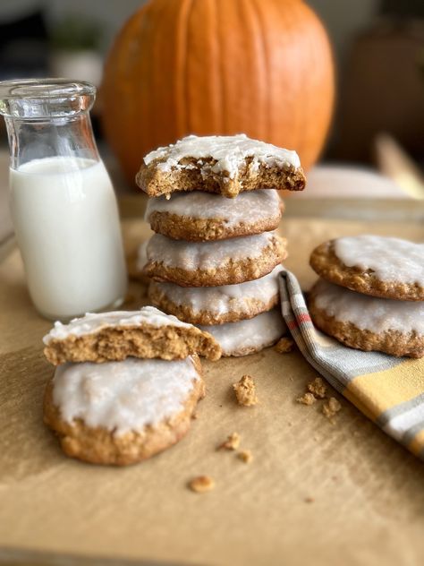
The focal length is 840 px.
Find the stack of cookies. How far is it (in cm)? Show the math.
Location: (217, 235)
Opposite edges: (210, 136), (228, 355)
Size in pixels = sqrt((228 - 210)^2 + (355 - 136)^2) = 220 px
Real size: about 11.3 cm
Depth = focal length * real size / size in pixels = 840 * 11.3 / 220 = 43.1 cm
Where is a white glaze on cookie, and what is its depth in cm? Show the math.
Location: (221, 155)
Opposite edges: (148, 153), (298, 157)
Size in pixels = sqrt((298 - 148)^2 + (157 - 153)^2) = 150 px
Real size: about 7.6 cm
Depth = focal length * real size / size in pixels = 840 * 7.6 / 150 = 42.6 cm
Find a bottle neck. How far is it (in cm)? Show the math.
Location: (50, 138)
Opposite edges: (9, 140), (93, 136)
Size in pixels = sqrt((93 - 9)^2 + (140 - 136)^2) = 84 px
Real size: about 4.6 cm
Depth = focal length * real size / size in pixels = 840 * 4.6 / 84 = 46.0 cm
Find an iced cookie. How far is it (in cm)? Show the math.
Location: (127, 338)
Opposite edges: (43, 338), (213, 338)
Size in pixels = 213 - 43 = 170 px
Real size: about 8.0 cm
Depth = focal length * real size / size in pixels = 840 * 8.0 / 170 = 39.5 cm
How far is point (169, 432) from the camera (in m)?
0.38
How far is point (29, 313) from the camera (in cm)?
49.5
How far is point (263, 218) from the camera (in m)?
0.43
